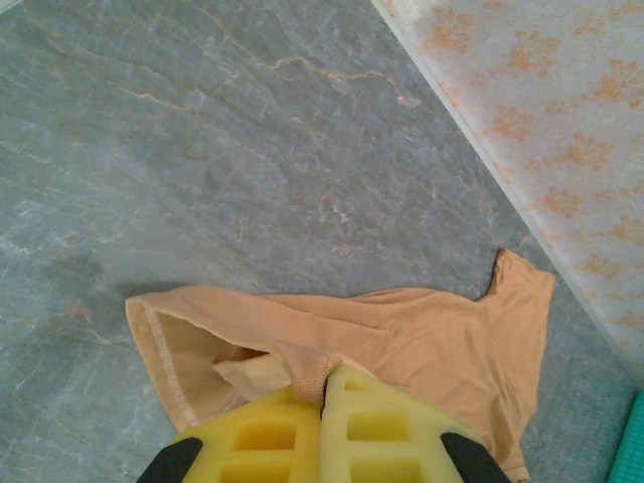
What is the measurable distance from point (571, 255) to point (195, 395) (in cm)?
57.9

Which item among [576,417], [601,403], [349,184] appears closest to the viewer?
[349,184]

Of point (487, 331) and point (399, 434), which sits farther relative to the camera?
point (487, 331)

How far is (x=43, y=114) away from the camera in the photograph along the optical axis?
278mm

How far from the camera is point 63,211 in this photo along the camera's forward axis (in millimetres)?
281

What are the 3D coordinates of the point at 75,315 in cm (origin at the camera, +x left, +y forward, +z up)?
(17.2, 28.0, -5.2)

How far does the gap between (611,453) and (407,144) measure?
631 mm

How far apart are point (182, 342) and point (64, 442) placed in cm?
10.0

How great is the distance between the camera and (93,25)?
29.7 cm

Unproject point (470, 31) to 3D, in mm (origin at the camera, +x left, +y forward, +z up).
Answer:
(-173, 442, 237)

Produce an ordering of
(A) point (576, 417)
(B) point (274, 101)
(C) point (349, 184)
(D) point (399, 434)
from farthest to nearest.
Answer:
(A) point (576, 417)
(C) point (349, 184)
(B) point (274, 101)
(D) point (399, 434)

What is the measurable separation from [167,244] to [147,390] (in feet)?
0.37

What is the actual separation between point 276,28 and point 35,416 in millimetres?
374

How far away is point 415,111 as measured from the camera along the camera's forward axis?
1.530ft

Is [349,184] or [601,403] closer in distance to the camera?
[349,184]

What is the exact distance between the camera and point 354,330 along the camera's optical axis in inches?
15.10

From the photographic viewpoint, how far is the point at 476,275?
19.85 inches

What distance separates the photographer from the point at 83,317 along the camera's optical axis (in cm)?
28.2

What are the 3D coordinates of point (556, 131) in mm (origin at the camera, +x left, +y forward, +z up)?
(-290, 475, 135)

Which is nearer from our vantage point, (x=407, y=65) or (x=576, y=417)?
(x=407, y=65)

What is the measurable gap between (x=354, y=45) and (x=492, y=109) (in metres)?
0.20

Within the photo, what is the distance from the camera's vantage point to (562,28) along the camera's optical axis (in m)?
0.39

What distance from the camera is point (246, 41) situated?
361mm
